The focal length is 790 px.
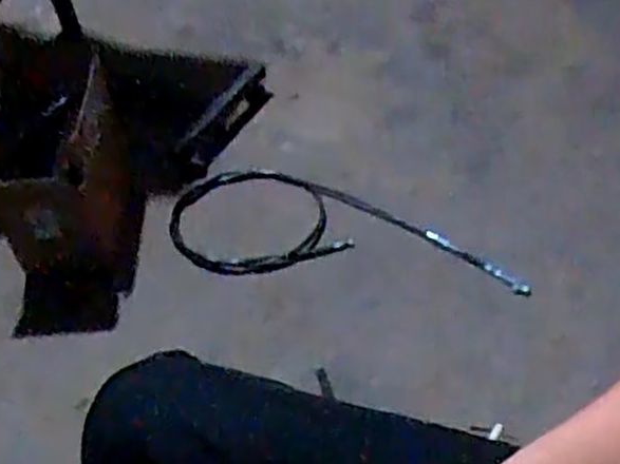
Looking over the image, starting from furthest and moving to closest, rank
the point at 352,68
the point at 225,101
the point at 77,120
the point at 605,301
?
the point at 352,68
the point at 225,101
the point at 77,120
the point at 605,301

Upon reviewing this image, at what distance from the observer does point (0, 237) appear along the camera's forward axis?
46.29 inches

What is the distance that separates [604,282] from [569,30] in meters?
0.563

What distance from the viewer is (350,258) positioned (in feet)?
3.960

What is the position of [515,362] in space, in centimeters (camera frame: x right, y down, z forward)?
(29.2, 18.5, 110.1)

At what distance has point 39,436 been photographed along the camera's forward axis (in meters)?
1.058

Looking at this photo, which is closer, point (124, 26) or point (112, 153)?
point (112, 153)

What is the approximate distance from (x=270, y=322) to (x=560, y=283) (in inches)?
16.87

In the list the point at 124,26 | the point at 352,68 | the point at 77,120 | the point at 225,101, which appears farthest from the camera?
the point at 124,26

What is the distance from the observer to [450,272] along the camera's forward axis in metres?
1.186

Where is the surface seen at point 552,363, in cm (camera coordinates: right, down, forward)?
(34.0, 18.4, 108.8)

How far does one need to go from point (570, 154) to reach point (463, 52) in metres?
0.323

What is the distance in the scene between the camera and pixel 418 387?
109.9cm

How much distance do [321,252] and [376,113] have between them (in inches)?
17.30

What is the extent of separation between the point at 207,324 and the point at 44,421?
256mm

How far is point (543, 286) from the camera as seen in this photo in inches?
44.88

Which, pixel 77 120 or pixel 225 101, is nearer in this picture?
pixel 77 120

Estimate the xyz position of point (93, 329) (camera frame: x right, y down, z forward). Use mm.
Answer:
(-323, 146, 1185)

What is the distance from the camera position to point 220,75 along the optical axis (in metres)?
1.458

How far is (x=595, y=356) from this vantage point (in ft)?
3.529

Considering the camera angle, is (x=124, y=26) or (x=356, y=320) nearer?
(x=356, y=320)

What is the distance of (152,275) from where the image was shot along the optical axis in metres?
1.213

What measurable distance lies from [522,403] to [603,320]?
0.169 m
